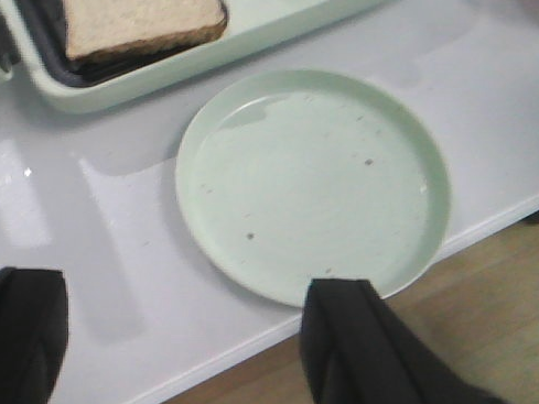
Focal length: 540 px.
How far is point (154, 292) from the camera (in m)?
0.362
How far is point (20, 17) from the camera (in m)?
0.390
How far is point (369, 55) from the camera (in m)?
0.435
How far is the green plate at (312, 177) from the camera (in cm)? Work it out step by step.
Actual span ≈ 18.3 cm
Edges: (179, 199), (445, 172)
Span in the image = sqrt((445 - 179)^2 + (199 - 172)^2) = 267 px
Distance = focal length * actual span / span in the image = 540 * 18.3 / 267 = 37.0 cm
